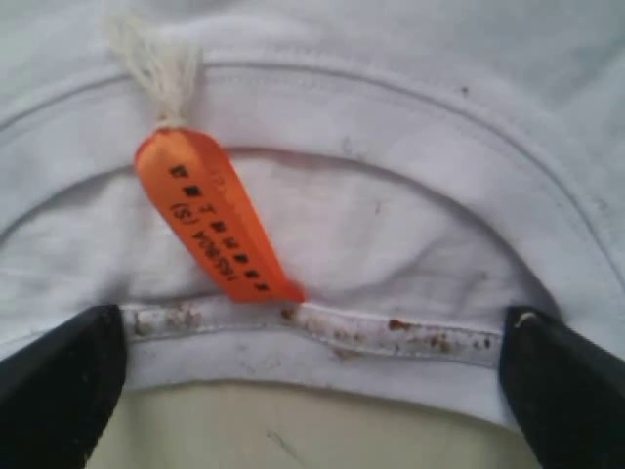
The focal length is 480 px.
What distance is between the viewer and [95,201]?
4.46 inches

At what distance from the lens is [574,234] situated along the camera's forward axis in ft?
0.37

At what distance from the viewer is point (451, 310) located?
0.389 ft

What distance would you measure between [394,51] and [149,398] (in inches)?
4.26

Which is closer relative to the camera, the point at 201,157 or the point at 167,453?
the point at 201,157

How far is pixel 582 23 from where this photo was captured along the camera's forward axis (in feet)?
0.33

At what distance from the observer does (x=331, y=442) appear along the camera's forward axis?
134mm

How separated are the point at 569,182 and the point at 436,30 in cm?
4.6

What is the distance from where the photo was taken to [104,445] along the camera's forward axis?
13.7cm

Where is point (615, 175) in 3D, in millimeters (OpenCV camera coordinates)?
(69, -9, 110)

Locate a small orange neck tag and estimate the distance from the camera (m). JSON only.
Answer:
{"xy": [215, 229], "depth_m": 0.102}

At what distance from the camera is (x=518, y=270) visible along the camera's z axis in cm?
11.5

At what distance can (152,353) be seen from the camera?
0.12 meters

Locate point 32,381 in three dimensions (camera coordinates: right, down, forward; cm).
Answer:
(-4.8, 2.9, 8.4)

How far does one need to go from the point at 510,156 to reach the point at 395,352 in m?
0.05
